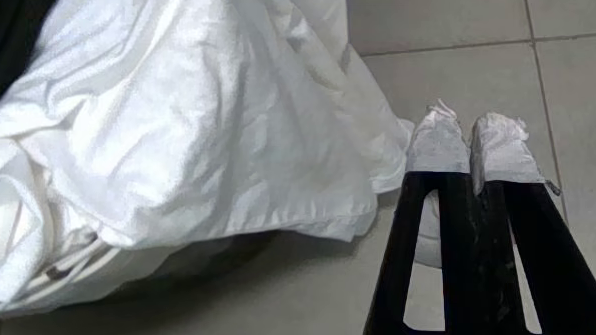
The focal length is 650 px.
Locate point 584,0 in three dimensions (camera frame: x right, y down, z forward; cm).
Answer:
(35.5, -20.9, 75.1)

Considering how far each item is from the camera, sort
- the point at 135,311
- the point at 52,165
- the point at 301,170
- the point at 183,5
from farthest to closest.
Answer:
the point at 135,311
the point at 301,170
the point at 52,165
the point at 183,5

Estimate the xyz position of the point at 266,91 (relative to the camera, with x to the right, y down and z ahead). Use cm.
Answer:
(-1.7, -4.7, 40.4)

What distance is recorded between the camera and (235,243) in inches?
24.26

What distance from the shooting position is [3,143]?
40.4 cm

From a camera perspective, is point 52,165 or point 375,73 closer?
point 52,165

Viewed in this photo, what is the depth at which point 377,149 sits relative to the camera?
1.895ft

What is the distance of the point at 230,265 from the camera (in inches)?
27.24

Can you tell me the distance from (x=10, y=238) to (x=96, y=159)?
0.202 ft

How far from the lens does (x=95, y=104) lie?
40.0cm

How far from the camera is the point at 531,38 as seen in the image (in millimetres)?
749

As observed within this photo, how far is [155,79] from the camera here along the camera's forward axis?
0.374m

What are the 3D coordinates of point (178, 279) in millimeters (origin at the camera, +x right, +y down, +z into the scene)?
(-104, 101, 620)

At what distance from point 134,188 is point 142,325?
1.278 ft

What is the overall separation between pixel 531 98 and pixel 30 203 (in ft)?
1.798

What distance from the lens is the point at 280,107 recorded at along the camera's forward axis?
16.71 inches

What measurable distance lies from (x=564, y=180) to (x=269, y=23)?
1.434 feet

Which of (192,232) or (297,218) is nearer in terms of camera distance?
(192,232)

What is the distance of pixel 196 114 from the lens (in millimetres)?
370

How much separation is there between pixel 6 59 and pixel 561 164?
545 mm

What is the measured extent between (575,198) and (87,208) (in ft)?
1.678

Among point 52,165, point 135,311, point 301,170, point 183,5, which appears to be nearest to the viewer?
point 183,5

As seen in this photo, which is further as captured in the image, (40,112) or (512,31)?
(512,31)
